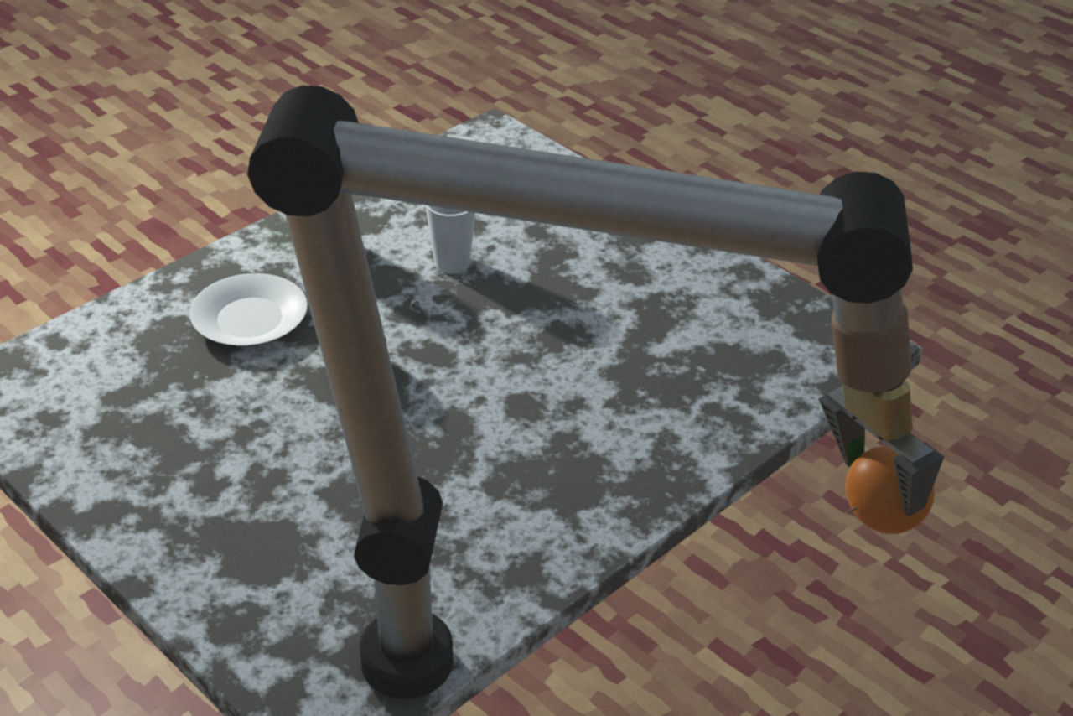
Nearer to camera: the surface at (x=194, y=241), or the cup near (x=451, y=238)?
The nearer one is the cup near (x=451, y=238).
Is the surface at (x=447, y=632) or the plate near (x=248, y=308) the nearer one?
The surface at (x=447, y=632) is closer.
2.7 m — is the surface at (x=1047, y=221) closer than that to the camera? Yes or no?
no
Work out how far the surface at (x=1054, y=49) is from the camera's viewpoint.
4.38 m, roughly.
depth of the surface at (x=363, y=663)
That's 1.51 m.
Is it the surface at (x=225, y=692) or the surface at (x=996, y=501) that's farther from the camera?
I'd go with the surface at (x=996, y=501).
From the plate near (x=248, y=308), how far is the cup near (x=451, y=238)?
About 0.27 m, straight-line.
